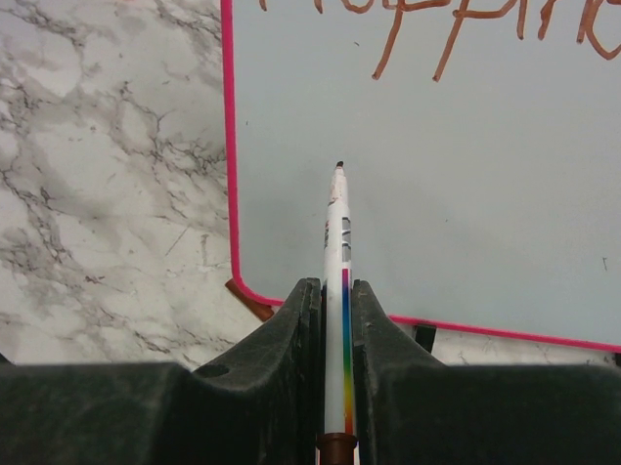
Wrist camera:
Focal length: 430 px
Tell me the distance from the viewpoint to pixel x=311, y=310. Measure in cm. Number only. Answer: 11.4
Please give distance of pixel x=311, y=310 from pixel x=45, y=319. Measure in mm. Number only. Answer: 295
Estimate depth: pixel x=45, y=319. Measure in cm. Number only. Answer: 33.1
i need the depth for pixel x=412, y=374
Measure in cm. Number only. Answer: 3.2
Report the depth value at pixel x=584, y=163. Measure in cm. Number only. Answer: 21.8
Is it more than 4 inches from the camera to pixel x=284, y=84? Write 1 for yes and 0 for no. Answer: 1
